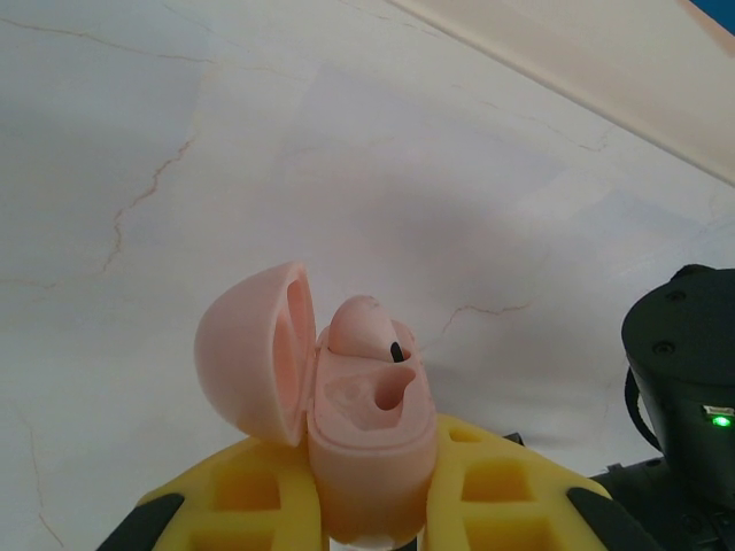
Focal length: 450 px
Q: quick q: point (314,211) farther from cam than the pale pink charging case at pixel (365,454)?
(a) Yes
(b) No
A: (a) Yes
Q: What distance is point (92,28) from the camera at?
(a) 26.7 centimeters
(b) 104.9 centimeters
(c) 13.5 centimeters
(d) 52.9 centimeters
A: (a) 26.7 centimeters
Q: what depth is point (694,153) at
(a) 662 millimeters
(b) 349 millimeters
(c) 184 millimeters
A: (a) 662 millimeters
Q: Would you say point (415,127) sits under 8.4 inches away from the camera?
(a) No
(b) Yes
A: (a) No
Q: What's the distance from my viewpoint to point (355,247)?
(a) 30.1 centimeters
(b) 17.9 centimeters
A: (a) 30.1 centimeters
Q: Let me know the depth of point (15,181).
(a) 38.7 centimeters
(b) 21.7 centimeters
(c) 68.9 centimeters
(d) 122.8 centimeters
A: (b) 21.7 centimeters
